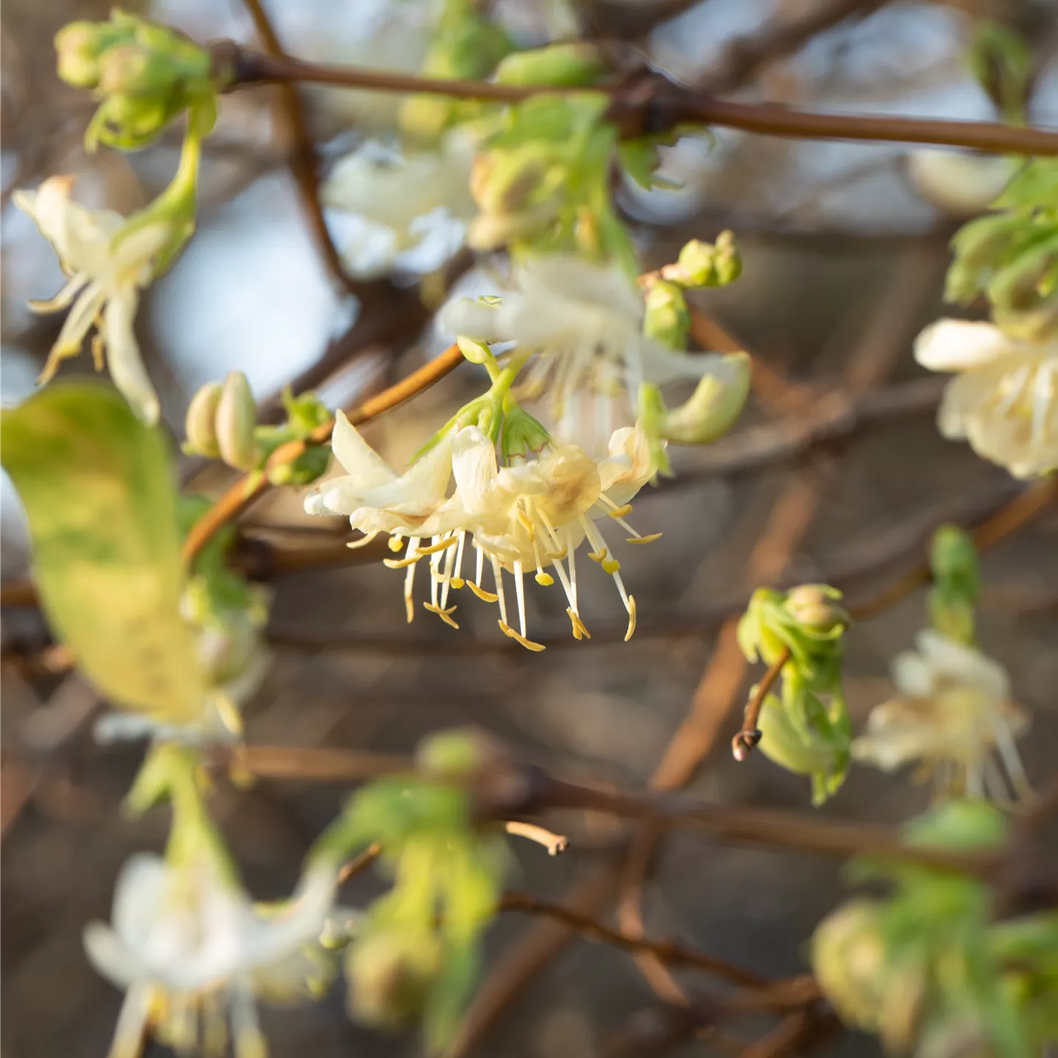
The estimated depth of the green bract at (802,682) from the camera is 136 mm.
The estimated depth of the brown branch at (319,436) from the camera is 138 mm.
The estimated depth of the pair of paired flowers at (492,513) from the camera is 119 mm.
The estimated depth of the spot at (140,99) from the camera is 133 mm.
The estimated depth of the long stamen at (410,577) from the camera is 128 mm.
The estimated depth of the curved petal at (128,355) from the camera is 137 mm.
